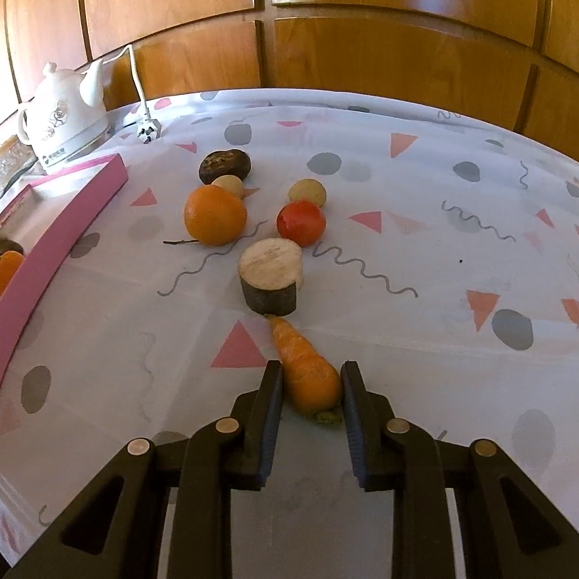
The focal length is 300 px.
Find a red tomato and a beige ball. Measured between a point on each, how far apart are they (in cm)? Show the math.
Red tomato: at (300, 221), depth: about 16.8 cm
Beige ball: at (311, 191), depth: about 19.1 cm
Difference across the image: about 2.7 cm
Depth difference = 19.1 - 16.8 = 2.3 cm
Distance = sqrt(difference across the image^2 + depth difference^2) = sqrt(2.7^2 + 2.3^2) = 3.5 cm
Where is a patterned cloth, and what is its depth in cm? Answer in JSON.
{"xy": [494, 282], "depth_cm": 16.3}
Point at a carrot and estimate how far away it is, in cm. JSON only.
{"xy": [313, 385], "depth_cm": 10.6}
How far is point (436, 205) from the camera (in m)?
0.211
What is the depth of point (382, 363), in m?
0.130
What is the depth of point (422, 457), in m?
0.063
